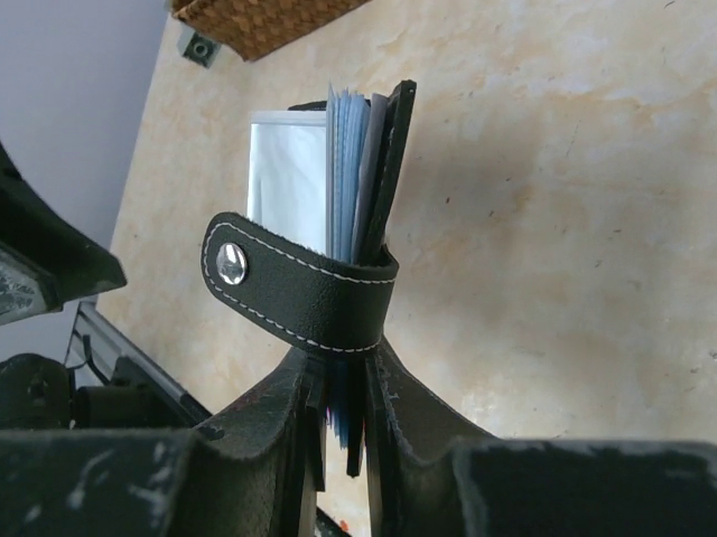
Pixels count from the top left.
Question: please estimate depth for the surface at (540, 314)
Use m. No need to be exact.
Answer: 0.23 m

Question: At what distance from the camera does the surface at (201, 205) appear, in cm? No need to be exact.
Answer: 49 cm

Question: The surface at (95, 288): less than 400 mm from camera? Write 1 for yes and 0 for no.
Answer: 1

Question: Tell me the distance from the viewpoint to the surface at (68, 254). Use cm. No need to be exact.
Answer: 20 cm

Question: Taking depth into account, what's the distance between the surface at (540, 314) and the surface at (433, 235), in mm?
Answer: 78 mm

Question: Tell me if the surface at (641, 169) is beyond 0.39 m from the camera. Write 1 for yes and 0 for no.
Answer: 0

